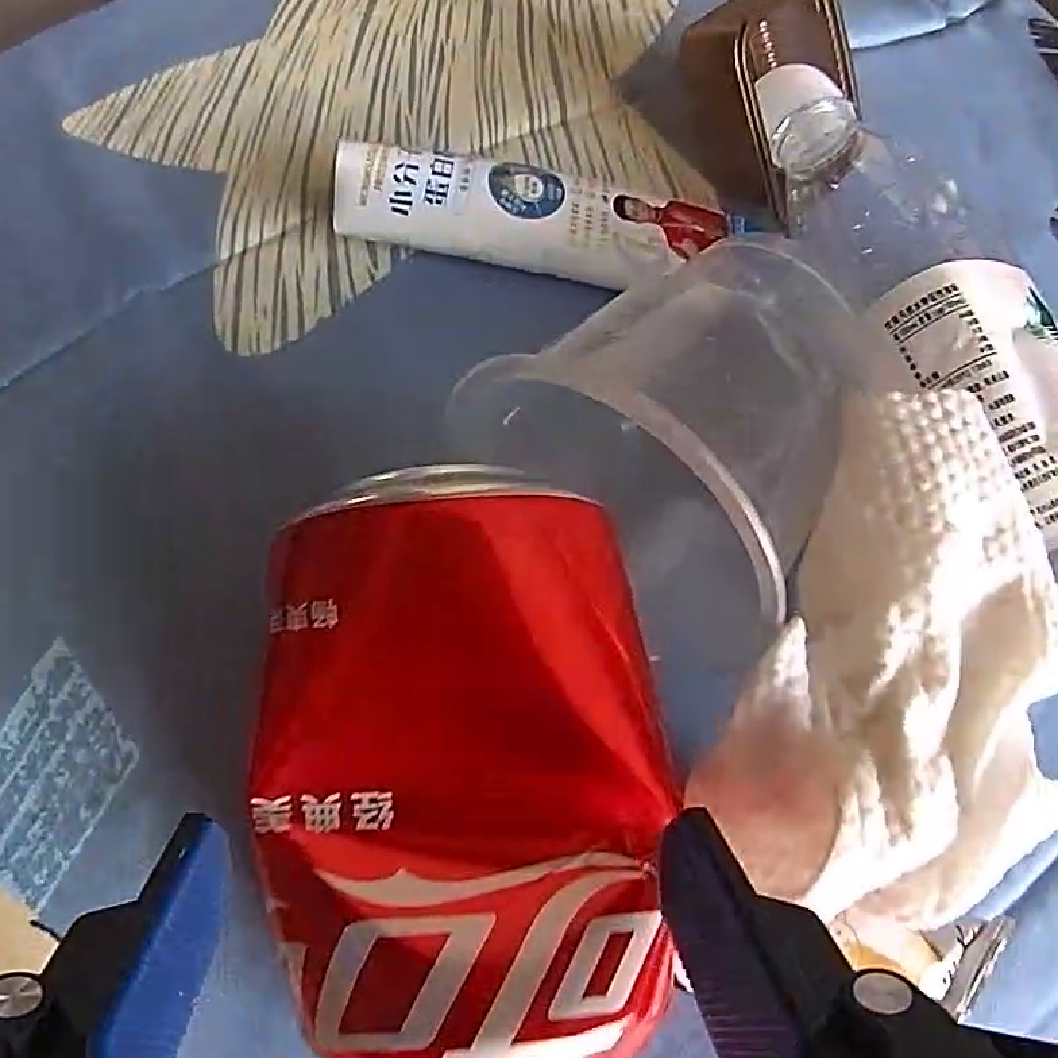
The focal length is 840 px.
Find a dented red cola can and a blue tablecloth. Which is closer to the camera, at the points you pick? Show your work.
Dented red cola can: at (455, 792), depth ≈ 13.3 cm
Blue tablecloth: at (35, 412), depth ≈ 20.7 cm
Depths: 13.3 < 20.7
Closer to the camera: dented red cola can
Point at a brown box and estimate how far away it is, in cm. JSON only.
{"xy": [765, 61], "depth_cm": 18.0}
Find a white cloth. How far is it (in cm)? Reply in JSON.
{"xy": [912, 657], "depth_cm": 12.5}
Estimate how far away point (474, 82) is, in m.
0.234
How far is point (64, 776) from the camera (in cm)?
18.4
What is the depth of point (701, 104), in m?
0.193
